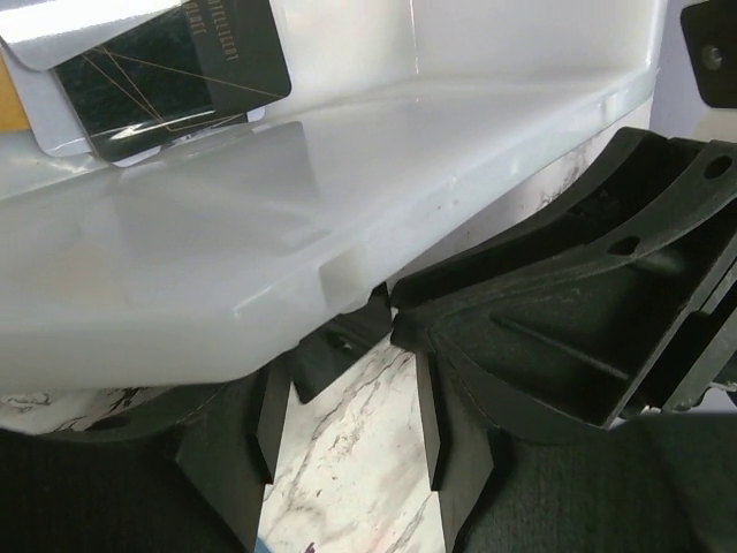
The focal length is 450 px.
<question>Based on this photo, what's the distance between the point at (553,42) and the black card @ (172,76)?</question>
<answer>about 0.105 m</answer>
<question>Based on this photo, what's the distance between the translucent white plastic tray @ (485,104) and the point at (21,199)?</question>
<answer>about 0.102 m</answer>
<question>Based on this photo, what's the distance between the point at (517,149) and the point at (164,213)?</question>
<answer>about 0.061 m</answer>
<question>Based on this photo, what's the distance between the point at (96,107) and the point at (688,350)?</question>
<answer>about 0.183 m</answer>
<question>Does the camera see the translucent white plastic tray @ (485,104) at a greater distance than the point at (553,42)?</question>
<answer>nope</answer>
